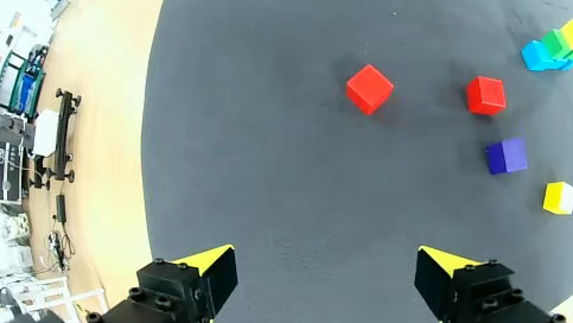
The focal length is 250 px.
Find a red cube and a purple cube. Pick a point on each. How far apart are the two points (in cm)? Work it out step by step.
Red cube: at (369, 88), depth ≈ 20.9 cm
Purple cube: at (507, 156), depth ≈ 18.9 cm
Difference across the image ≈ 14.4 cm
Depth difference = 20.9 − 18.9 = 2.0 cm
Straight-line distance = √(difference across the image² + depth difference²) = √(14.4² + 2.0²) = 14.5 cm
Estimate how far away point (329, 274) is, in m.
0.215
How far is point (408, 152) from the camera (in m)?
0.226
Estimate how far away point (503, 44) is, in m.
0.237
